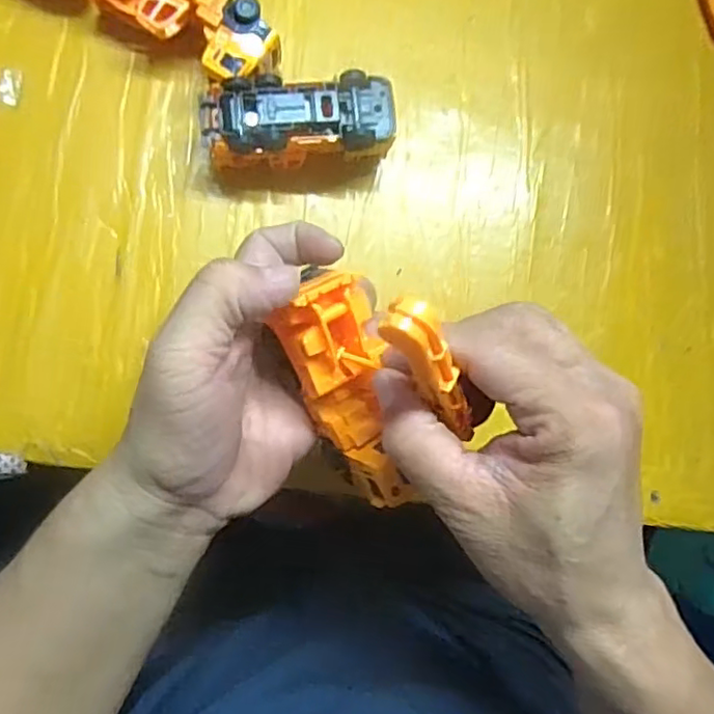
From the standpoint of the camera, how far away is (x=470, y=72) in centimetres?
39.6

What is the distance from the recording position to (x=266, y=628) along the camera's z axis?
35.5cm

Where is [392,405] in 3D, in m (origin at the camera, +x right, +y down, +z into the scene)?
(0.013, 0.018, 0.237)

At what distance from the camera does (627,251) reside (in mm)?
404

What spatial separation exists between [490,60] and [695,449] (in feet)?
0.89

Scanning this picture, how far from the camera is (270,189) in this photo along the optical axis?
372 millimetres

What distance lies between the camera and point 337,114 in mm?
342

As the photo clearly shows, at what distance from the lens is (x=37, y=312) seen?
1.158 ft

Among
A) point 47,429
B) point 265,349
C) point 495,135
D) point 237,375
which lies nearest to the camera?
point 237,375

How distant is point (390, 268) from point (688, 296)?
19.2 cm

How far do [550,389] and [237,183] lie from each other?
23.4 cm

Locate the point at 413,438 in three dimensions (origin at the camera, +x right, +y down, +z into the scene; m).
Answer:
(0.021, 0.030, 0.231)

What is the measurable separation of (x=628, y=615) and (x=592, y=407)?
0.274 feet

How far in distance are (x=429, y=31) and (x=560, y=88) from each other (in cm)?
9.1

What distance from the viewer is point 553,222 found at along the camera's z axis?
396 mm

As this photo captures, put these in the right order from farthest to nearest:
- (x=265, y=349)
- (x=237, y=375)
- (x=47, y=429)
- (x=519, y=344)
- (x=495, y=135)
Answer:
(x=495, y=135)
(x=47, y=429)
(x=265, y=349)
(x=237, y=375)
(x=519, y=344)

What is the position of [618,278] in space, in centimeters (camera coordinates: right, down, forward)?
(16.3, -4.9, 40.0)

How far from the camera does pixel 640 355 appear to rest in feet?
1.30

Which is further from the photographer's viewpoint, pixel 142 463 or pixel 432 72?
pixel 432 72

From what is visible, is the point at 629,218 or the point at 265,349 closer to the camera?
the point at 265,349

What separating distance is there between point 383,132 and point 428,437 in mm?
193

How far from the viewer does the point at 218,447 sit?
0.793ft

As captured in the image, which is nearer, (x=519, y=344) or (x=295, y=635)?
(x=519, y=344)
